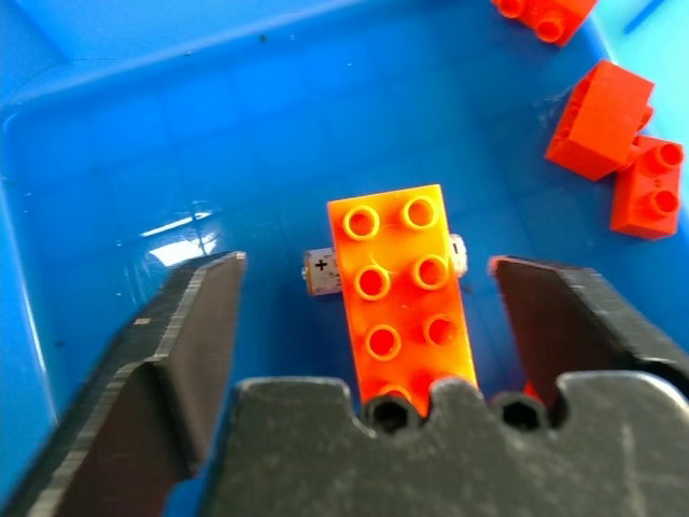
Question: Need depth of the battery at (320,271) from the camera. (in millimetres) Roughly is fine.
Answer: 126 millimetres.

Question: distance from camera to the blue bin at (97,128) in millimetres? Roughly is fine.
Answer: 140 millimetres.

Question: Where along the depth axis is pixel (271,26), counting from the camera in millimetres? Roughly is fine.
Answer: 147 millimetres.

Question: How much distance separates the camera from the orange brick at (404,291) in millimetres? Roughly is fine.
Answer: 104 millimetres.

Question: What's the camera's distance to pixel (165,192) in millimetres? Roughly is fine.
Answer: 137 millimetres.

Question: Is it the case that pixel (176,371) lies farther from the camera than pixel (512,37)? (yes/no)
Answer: No.

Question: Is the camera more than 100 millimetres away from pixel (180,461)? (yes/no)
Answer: No.

